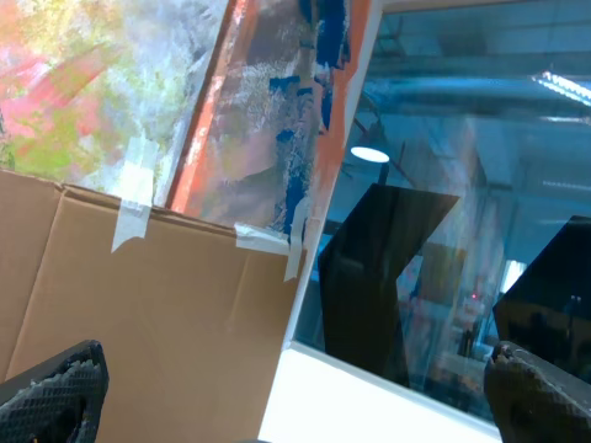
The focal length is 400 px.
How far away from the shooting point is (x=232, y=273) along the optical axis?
750mm

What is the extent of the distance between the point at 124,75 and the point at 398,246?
63.4 centimetres

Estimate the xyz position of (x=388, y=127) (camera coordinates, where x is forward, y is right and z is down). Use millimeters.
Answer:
(938, 218, -221)

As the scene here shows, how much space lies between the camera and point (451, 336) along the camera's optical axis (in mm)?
810

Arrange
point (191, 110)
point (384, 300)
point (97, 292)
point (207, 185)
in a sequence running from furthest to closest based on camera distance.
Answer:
point (384, 300) > point (207, 185) > point (191, 110) > point (97, 292)

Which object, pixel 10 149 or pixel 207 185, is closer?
pixel 10 149

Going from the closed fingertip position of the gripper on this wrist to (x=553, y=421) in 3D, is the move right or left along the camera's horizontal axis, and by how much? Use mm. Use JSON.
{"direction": "right", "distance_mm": 48}

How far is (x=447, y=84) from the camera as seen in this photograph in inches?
34.76

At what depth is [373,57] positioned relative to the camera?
976 mm

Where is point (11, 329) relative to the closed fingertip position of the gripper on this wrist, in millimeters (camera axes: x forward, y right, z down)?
(360, -326, 91)

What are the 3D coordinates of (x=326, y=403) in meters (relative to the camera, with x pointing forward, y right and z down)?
(0.907, 0.072, 0.414)

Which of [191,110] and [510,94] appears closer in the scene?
[191,110]

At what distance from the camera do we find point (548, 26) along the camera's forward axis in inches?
31.52

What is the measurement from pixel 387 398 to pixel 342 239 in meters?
0.363

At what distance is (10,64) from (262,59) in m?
0.403

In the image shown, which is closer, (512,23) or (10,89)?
(10,89)

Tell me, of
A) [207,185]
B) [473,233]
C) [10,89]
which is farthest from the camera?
[473,233]

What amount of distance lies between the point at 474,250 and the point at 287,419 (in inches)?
22.16

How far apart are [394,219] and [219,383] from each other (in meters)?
0.507

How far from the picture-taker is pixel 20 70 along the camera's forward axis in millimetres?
425

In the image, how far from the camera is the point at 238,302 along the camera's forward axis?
782 mm

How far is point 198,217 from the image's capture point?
664 millimetres

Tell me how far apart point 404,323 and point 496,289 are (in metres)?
0.197

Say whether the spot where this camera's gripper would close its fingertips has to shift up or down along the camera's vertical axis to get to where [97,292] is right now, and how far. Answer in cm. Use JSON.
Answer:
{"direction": "down", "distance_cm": 6.2}

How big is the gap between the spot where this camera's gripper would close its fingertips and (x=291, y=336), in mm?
911

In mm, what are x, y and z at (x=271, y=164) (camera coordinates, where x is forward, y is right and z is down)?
(788, -47, -112)

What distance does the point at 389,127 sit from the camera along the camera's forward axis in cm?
93.6
